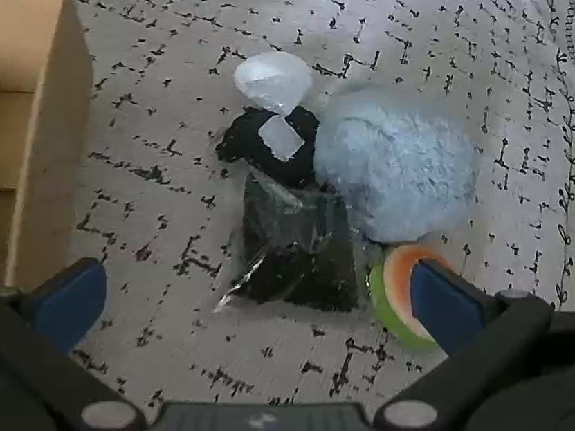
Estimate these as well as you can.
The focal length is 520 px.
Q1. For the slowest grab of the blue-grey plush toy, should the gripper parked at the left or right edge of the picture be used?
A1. left

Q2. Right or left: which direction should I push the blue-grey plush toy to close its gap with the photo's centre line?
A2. left

